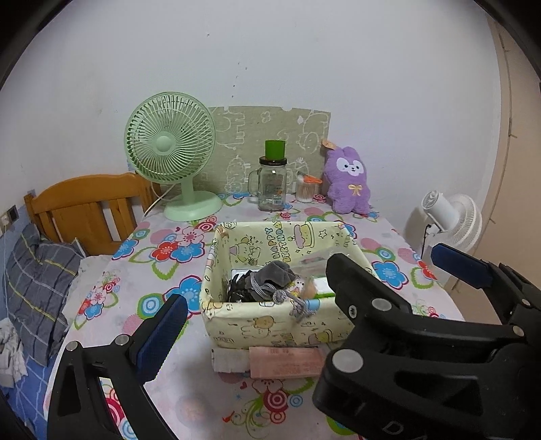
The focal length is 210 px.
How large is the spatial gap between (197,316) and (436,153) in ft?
3.248

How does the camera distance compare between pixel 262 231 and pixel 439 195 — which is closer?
pixel 262 231

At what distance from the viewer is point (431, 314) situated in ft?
0.871

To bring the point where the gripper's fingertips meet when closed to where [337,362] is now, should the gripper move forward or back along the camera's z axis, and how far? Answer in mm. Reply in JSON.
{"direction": "back", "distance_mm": 91}

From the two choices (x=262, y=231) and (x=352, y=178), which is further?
(x=352, y=178)

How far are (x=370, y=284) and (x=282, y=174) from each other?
0.475 meters

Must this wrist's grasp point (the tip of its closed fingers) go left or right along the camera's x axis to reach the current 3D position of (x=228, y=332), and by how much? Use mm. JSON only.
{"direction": "left", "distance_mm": 45}

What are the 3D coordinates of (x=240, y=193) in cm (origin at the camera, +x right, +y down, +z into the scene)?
(-10.6, -14.0, 67.1)

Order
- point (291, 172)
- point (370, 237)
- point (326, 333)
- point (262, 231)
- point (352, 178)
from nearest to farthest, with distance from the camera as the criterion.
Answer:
point (326, 333) → point (262, 231) → point (370, 237) → point (352, 178) → point (291, 172)

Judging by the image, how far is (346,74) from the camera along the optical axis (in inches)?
18.72

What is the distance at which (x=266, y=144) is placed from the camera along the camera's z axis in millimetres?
486

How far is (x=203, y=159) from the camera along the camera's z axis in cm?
42.3

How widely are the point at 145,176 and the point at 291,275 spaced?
407 mm

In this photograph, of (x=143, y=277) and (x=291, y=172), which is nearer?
(x=143, y=277)

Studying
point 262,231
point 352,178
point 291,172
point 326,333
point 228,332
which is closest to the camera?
point 228,332

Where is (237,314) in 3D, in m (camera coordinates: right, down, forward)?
(-0.032, 0.070, 0.177)

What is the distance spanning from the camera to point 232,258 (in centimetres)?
33.0

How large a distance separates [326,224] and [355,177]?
12.54 inches

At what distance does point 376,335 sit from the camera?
5.1 centimetres

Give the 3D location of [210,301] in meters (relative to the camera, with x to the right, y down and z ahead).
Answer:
(-0.059, 0.061, 0.183)

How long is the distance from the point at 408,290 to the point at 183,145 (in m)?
0.527

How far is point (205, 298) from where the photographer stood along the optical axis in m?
0.185

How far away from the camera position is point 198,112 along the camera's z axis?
13.83 inches

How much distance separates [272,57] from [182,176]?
1.438ft

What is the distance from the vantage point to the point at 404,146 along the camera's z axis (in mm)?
611

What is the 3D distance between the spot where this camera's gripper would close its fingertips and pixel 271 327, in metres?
0.087

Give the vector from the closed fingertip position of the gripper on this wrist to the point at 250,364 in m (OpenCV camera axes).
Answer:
(-0.025, 0.107, 0.068)
